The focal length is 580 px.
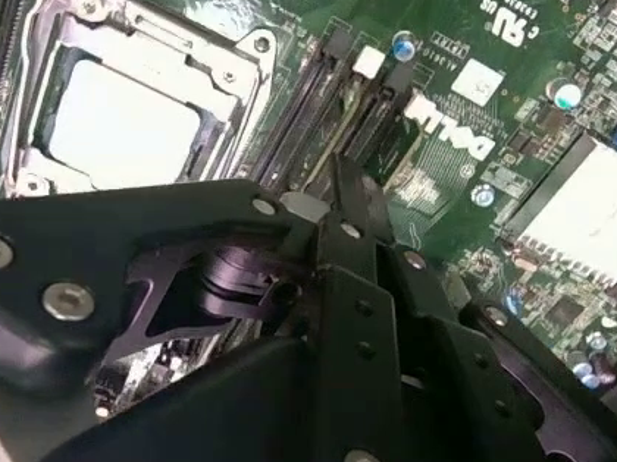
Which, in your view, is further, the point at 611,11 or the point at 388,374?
the point at 611,11

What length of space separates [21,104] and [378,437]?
174 mm

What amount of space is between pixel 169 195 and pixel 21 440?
50mm

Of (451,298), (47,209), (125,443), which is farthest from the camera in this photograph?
(451,298)

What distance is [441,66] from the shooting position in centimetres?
18.4

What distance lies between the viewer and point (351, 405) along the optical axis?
0.07 meters

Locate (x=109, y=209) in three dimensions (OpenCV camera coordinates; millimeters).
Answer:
(-32, -4, 92)

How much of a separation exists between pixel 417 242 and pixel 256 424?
156mm

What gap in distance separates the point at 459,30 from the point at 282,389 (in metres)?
0.14

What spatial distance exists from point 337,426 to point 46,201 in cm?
5.3

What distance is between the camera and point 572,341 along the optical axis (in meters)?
0.24

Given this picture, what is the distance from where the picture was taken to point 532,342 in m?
0.12

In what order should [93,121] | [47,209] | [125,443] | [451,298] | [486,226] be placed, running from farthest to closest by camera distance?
[486,226]
[93,121]
[451,298]
[47,209]
[125,443]

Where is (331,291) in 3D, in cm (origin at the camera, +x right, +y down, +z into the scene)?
(0.4, 1.0, 9.6)

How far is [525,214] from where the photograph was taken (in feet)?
0.68

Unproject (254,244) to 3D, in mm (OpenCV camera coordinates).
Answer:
(-10, 3, 113)

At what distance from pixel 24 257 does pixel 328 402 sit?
1.70 inches

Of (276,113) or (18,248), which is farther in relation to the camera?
(276,113)

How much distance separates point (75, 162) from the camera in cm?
19.9

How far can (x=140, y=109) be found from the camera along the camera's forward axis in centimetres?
18.7

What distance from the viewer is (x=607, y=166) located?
0.626 ft

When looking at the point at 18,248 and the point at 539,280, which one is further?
the point at 539,280

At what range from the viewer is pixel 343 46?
0.16 metres
